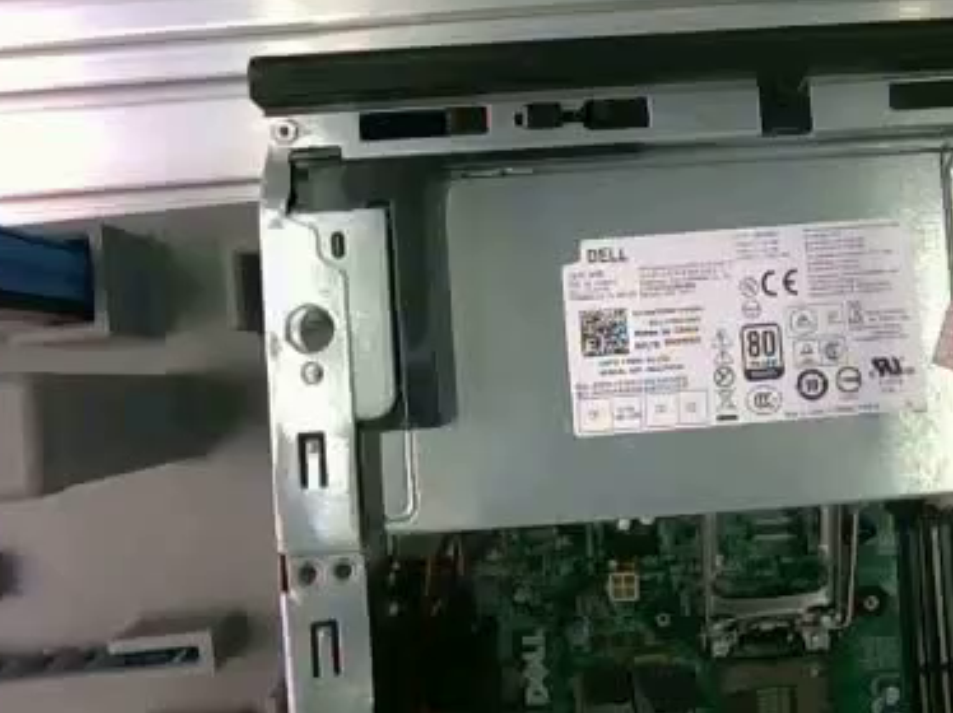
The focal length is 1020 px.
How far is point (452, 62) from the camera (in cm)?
20.9
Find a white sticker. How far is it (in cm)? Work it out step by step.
Location: (758, 324)
Endpoints: (566, 341), (916, 311)
Apparent size = sqrt((916 - 566)^2 + (341 - 311)^2) = 351 px
Physical size ≈ 7.7 cm
Depth = focal length * physical size / apparent size = 1020 * 7.7 / 351 = 22.4 cm
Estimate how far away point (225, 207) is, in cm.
37.3
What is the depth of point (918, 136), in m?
0.22
